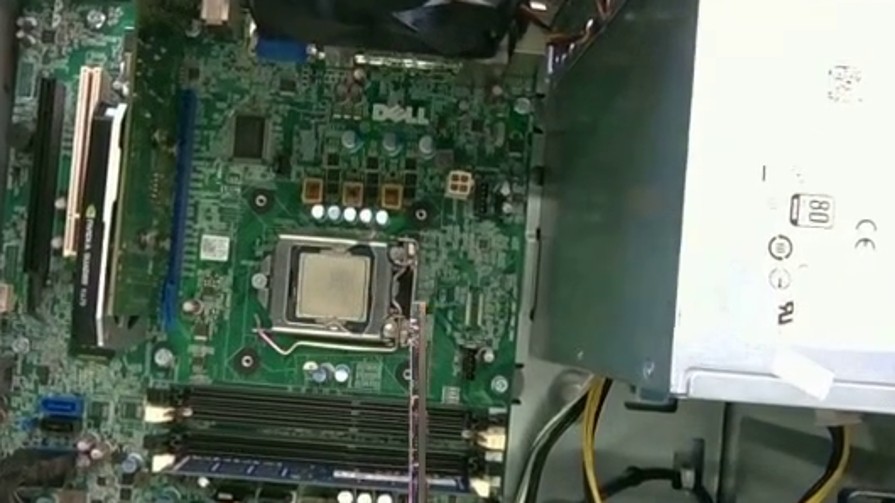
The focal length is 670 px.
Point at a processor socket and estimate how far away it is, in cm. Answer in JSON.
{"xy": [335, 287], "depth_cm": 30.7}
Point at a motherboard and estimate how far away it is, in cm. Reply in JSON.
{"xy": [237, 206], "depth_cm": 31.2}
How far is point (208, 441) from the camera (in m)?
0.305
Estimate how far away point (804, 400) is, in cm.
17.3
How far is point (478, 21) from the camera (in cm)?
24.2
